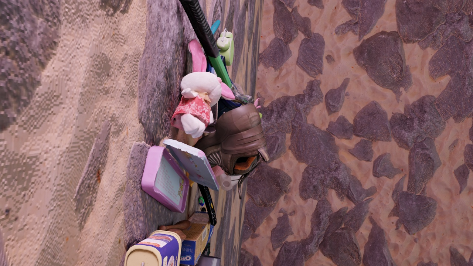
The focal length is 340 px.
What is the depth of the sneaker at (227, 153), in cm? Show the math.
Edges: (261, 114), (211, 166)
True size across the view ≈ 14.2 cm
Apparent size = √((261 − 211)² + (166 − 114)²) = 72 px
Distance = focal length × true size ÷ apparent size = 340 × 14.2 ÷ 72 = 67.1 cm
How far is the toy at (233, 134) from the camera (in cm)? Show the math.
Edges: (243, 104), (243, 174)
True size across the view ≈ 17.8 cm
Apparent size = 174 − 104 = 70 px
Distance = focal length × true size ÷ apparent size = 340 × 17.8 ÷ 70 = 86.5 cm
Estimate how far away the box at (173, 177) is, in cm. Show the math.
Edges: (141, 184), (218, 184)
True size across the view ≈ 13.7 cm
Apparent size = 218 − 141 = 77 px
Distance = focal length × true size ÷ apparent size = 340 × 13.7 ÷ 77 = 60.5 cm
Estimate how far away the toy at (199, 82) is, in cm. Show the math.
Edges: (199, 42), (179, 129)
True size across the view ≈ 17.0 cm
Apparent size = √((199 − 179)² + (129 − 42)²) = 89 px
Distance = focal length × true size ÷ apparent size = 340 × 17.0 ÷ 89 = 64.9 cm
